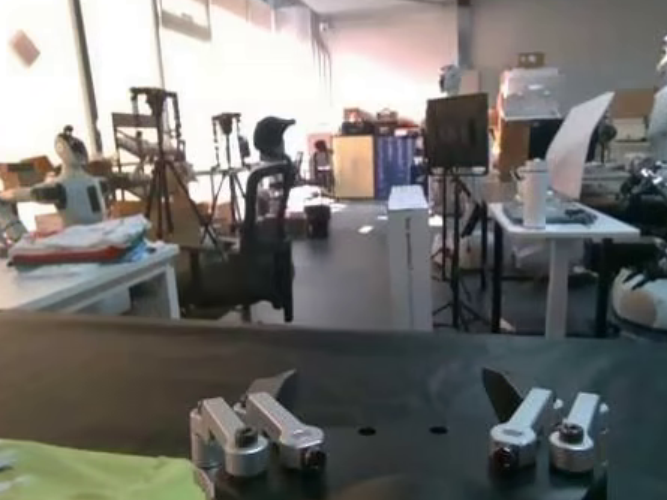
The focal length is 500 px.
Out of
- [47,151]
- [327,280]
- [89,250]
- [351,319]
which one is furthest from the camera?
[47,151]

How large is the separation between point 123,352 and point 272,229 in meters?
1.58

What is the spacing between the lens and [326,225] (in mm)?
5716

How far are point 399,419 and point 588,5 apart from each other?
798.5 cm

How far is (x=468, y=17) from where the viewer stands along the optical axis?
708.8cm

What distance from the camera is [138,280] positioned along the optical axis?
134.1 centimetres

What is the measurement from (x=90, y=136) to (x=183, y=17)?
2193 millimetres

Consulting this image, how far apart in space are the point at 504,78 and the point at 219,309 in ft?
19.01

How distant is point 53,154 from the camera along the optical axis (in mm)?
4689

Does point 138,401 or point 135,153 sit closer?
point 138,401

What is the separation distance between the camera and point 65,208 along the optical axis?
2.96 meters

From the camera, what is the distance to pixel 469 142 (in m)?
2.18

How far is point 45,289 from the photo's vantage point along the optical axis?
3.531 ft

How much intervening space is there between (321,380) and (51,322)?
52.8 cm

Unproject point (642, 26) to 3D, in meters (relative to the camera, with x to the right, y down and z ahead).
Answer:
(4.324, -3.138, 6.664)

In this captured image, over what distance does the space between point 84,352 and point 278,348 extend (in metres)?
0.28

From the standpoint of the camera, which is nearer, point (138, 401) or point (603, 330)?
point (138, 401)

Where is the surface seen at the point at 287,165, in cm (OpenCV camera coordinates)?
(-19.7, -36.5, 217.9)

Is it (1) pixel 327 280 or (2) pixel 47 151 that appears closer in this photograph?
(1) pixel 327 280

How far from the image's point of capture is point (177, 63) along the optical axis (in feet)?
20.40

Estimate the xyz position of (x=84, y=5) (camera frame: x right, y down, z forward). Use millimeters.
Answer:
(-2388, -2357, 4983)

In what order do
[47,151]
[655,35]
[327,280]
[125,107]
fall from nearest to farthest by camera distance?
[327,280], [47,151], [125,107], [655,35]

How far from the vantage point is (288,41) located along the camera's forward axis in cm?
824.2
